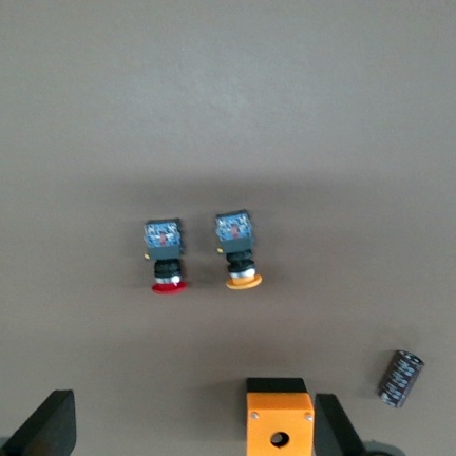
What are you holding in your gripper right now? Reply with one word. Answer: Nothing
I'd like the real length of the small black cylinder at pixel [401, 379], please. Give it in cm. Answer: I'd put the small black cylinder at pixel [401, 379] at 6.8 centimeters.
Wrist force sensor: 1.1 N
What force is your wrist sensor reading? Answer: 1.1 N
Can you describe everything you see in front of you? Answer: I see a plain grey-beige surface with two push-button switches near the middle, one with a red end and one with a yellow-orange end. A small black cylinder that looks like a capacitor lies to the lower right. Along the bottom edge are dark gripper parts and an orange block-like part with a dark round hole.
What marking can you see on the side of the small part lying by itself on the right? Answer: Pale printed lettering
